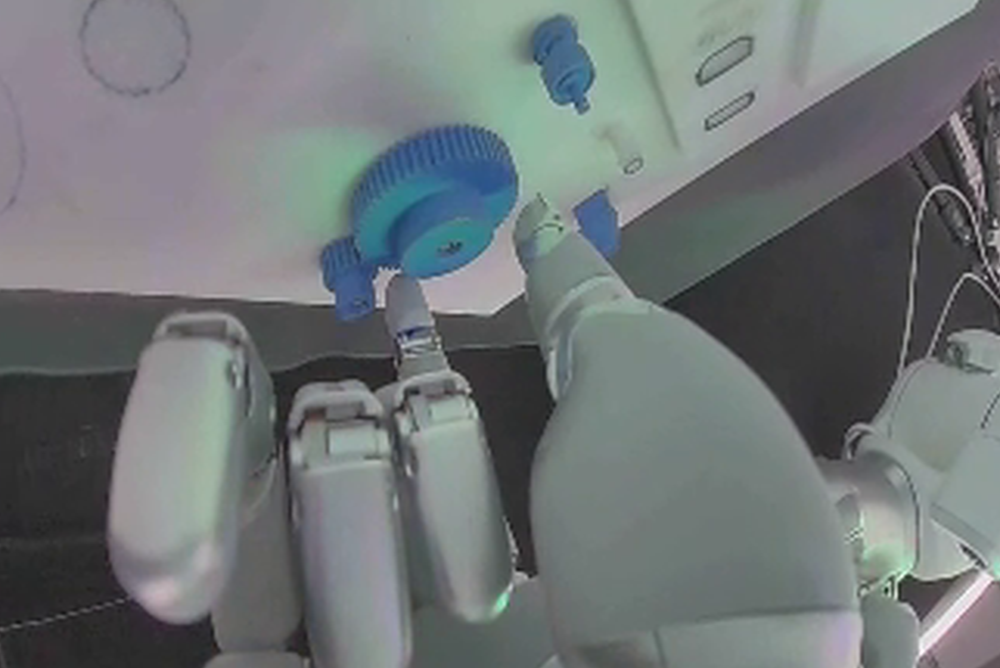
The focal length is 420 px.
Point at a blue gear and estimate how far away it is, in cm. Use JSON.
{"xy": [436, 200], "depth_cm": 12.9}
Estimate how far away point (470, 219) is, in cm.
13.5
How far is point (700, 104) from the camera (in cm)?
15.4
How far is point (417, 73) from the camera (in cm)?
10.0
